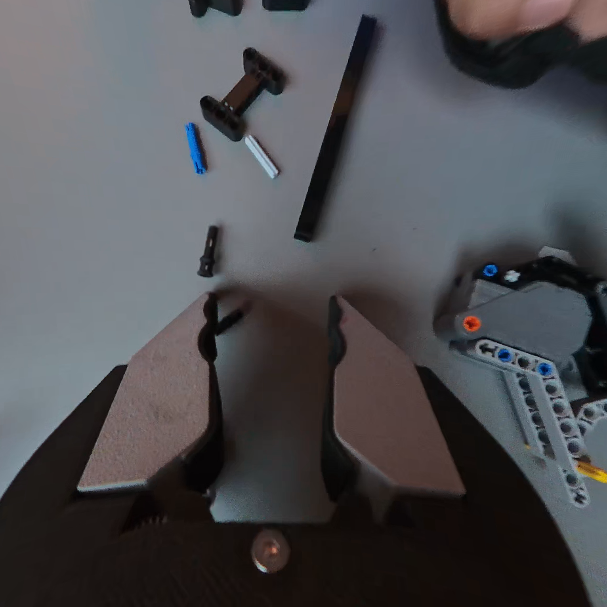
Operator: From this vantage point, how far off is pixel x=414, y=454?
Robot: I'd estimate 2.7in.
Operator: How far is pixel x=175, y=298 from me, looking through this camera?
Robot: About 5.9in from the camera.
Operator: From the camera, how far is pixel x=330, y=441?
Robot: It's about 2.8in away.
Operator: depth of pixel x=518, y=397
Robot: 6.1in from the camera.
Operator: What depth would a depth sensor at the camera report for pixel x=147, y=382?
Robot: Roughly 3.2in.
Operator: Under 7.9in from the camera, pixel x=495, y=77? (Y/N)
Robot: Y
Operator: What's the z-distance of pixel x=375, y=254 from the camera?
Robot: It's roughly 6.5in from the lens.
